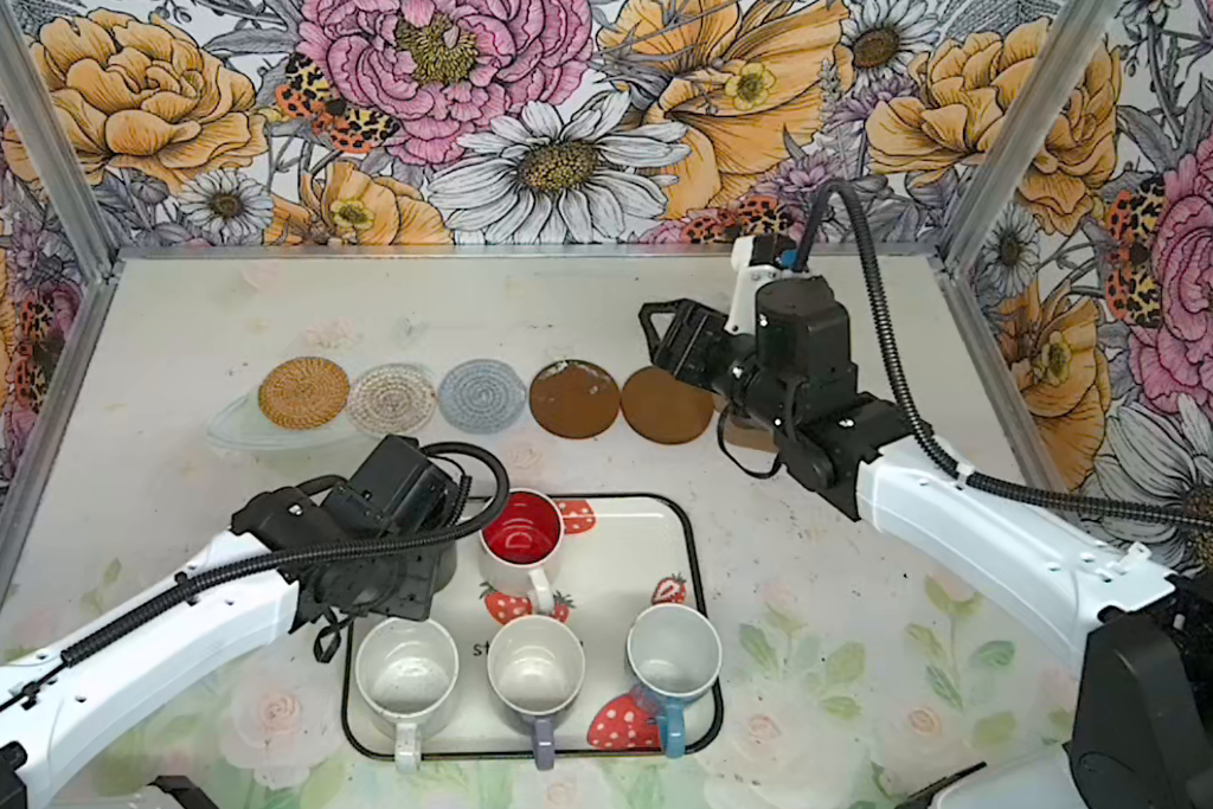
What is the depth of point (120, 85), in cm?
108.7
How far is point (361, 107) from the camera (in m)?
1.113
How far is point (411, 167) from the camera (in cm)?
118.2
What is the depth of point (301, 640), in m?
0.892
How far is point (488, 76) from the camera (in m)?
1.083
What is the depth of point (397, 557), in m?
0.726
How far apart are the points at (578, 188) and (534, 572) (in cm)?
55.6
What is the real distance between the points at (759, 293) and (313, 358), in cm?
61.4
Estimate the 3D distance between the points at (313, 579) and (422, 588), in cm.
19.3
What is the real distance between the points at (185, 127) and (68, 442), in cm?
41.0
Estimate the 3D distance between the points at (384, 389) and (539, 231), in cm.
34.4
